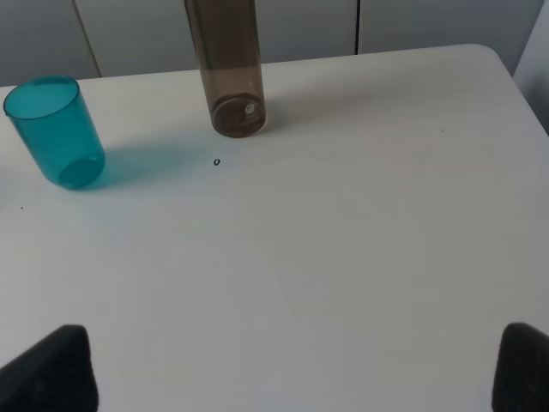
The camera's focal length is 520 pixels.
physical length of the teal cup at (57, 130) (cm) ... 9.2
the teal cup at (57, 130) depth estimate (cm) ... 40.1
